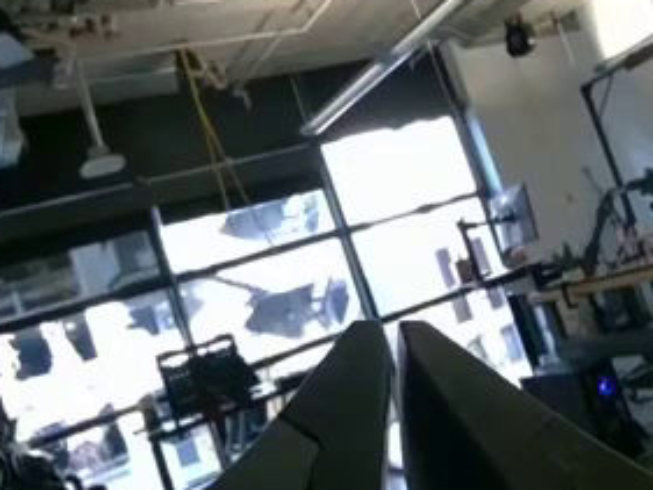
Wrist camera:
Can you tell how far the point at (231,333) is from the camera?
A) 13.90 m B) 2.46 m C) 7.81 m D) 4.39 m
D
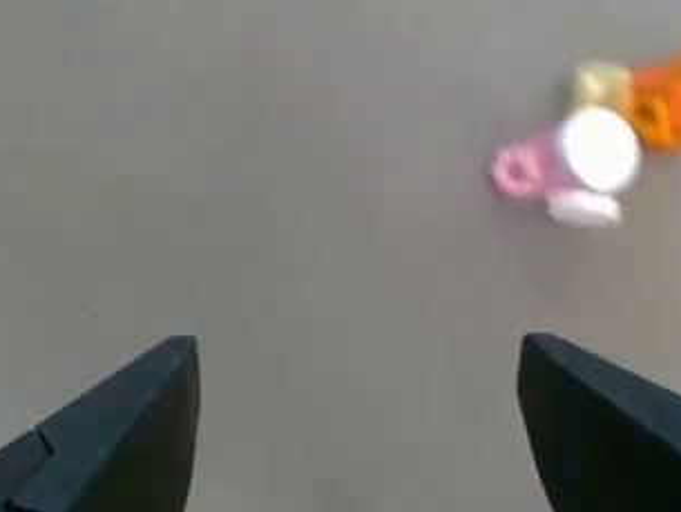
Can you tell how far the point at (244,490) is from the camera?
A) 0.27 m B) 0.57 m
A
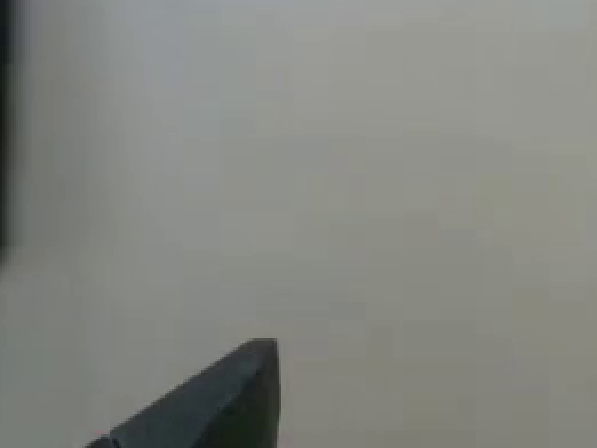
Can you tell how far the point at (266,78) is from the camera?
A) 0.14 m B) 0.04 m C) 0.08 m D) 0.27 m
D
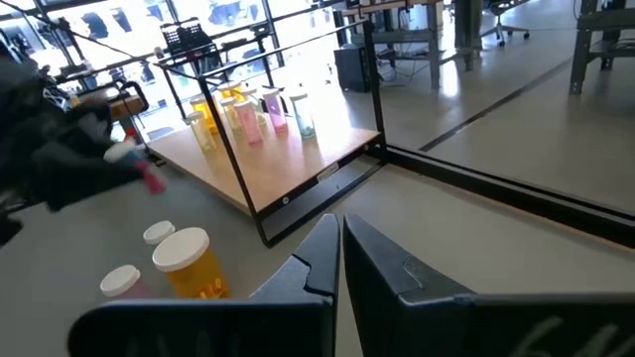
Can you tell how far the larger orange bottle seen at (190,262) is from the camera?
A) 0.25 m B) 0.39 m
A
